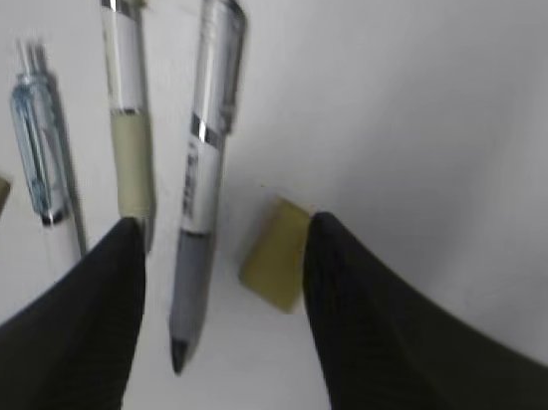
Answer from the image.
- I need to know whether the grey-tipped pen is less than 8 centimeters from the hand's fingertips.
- yes
